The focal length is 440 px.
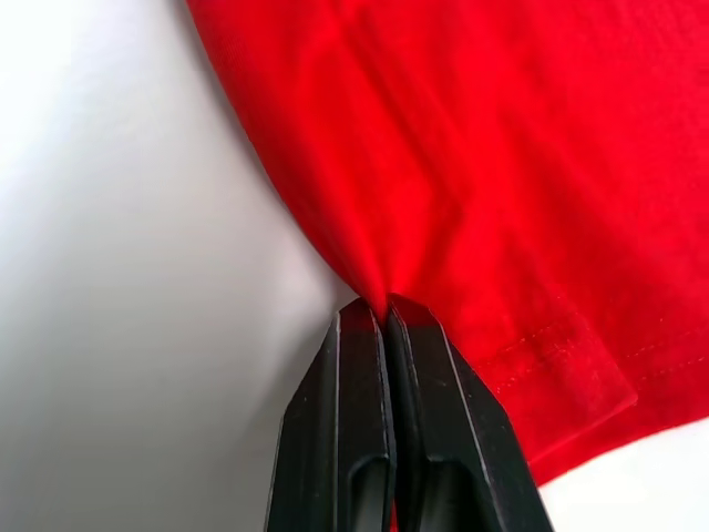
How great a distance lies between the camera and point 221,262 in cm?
9.3

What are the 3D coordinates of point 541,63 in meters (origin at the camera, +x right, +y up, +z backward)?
(0.053, 0.056, -0.123)

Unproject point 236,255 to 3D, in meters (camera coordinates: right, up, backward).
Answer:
(-0.025, 0.001, -0.094)

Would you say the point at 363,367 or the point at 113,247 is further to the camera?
the point at 113,247

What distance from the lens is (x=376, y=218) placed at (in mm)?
98

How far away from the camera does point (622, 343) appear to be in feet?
0.350

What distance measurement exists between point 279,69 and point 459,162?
1.88 inches

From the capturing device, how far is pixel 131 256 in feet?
0.305

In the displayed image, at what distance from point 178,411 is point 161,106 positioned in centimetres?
6.8

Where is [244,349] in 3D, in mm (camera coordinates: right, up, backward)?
(-22, -18, -88)

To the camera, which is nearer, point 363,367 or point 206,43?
point 363,367

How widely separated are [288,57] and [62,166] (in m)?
0.055

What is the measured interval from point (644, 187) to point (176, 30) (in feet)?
0.427

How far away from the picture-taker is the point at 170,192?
0.095 metres

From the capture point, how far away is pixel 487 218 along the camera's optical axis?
0.105 meters

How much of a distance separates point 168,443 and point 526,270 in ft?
0.291

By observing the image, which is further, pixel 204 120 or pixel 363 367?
pixel 204 120

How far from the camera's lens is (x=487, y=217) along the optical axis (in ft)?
0.345

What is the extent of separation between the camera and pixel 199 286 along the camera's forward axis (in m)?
0.090

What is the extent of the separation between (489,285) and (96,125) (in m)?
0.097

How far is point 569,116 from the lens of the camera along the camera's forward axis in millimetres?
121
